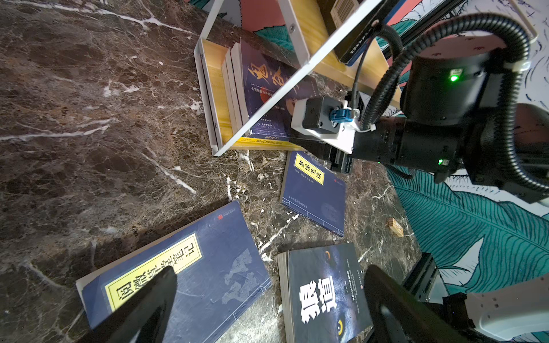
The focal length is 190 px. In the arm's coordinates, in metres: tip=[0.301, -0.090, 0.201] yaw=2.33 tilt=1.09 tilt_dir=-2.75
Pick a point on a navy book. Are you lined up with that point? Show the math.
Navy book: pixel (313, 191)
Going straight down, the gripper lands at: (175, 280)
Offset right in the picture ≈ 0.249 m
Offset up in the picture ≈ 0.159 m
Picture right, in the arm's axes = (cos(yaw), sin(yaw)) = (cos(2.33), sin(2.33)) = (-0.688, 0.725)
Picture up, in the arm's axes = (-sin(yaw), cos(yaw)) = (-0.725, -0.688)
Move = offset right × picture right + offset up × picture up = 0.249 × (-0.688, 0.725) + 0.159 × (-0.725, -0.688) = (-0.287, 0.071) m
Target = tip + move = (0.301, -0.090) + (-0.287, 0.071) = (0.014, -0.019) m
Length of the move = √((-0.287)² + 0.071²) = 0.296 m
Lined up (within 0.02 m)? 0.296 ≥ 0.02, so no
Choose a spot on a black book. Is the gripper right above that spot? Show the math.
Black book: pixel (326, 313)
Going straight down, the gripper lands at: (175, 280)
Offset right in the picture ≈ 0.250 m
Offset up in the picture ≈ -0.048 m
Picture right, in the arm's axes = (cos(yaw), sin(yaw)) = (cos(2.33), sin(2.33)) = (-0.688, 0.725)
Picture up, in the arm's axes = (-sin(yaw), cos(yaw)) = (-0.725, -0.688)
Move = offset right × picture right + offset up × picture up = 0.250 × (-0.688, 0.725) + (-0.048) × (-0.725, -0.688) = (-0.137, 0.214) m
Target = tip + move = (0.301, -0.090) + (-0.137, 0.214) = (0.164, 0.124) m
Length of the move = √((-0.137)² + 0.214²) = 0.254 m
Lined up (within 0.02 m)? 0.254 ≥ 0.02, so no
